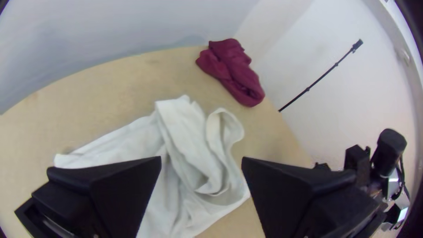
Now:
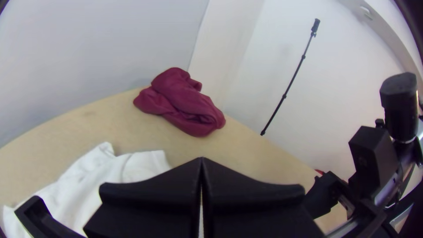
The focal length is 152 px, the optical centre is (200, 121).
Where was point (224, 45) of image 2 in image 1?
[269, 24]
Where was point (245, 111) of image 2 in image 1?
[267, 87]
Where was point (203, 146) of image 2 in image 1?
[247, 114]
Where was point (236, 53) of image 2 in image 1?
[276, 34]
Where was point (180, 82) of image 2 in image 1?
[239, 56]
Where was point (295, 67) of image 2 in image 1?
[325, 67]
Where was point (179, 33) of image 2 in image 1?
[237, 5]
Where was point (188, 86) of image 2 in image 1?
[244, 60]
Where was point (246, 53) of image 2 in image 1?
[285, 36]
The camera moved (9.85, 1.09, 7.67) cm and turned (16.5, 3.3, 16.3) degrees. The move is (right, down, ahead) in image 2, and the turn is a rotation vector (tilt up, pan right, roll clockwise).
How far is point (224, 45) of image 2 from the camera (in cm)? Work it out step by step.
Same point in image 1: (269, 24)
Lens distortion: too large to triangulate
Depth by eye ≈ 99.1 cm
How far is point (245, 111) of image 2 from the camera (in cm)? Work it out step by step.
Same point in image 1: (267, 87)
Lens distortion: too large to triangulate
Depth by eye ≈ 172.9 cm
